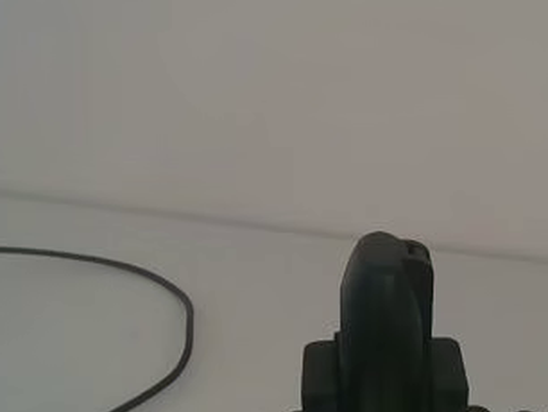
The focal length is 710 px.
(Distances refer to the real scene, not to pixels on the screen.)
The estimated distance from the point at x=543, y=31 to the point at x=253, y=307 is 262 mm.
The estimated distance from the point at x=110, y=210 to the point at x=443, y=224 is 260 mm.
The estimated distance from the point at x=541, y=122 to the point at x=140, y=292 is 294 mm.
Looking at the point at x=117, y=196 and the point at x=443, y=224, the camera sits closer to the point at x=443, y=224.
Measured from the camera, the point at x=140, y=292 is 433 mm away.
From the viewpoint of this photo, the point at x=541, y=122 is 481 mm away.
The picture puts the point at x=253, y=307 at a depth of 412 mm.
